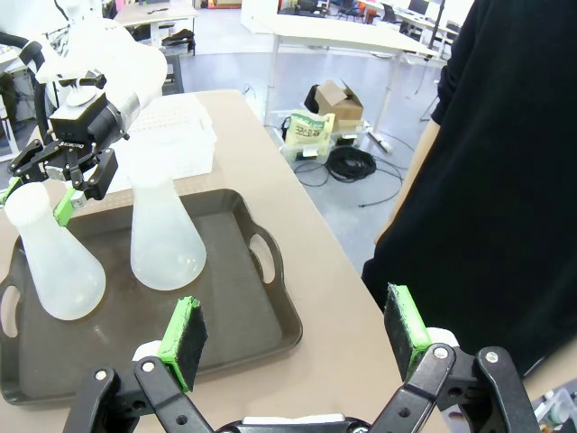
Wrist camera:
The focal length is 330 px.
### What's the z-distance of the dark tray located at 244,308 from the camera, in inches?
Approximately 15.9 inches.

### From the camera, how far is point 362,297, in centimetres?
Approximately 44.1 centimetres.

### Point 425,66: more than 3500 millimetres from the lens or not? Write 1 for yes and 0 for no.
1

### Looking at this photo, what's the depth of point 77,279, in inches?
Approximately 13.1 inches.

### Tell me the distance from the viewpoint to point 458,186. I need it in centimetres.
Approximately 34.7 centimetres.

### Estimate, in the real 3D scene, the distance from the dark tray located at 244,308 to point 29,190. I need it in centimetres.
Approximately 29.1 centimetres.

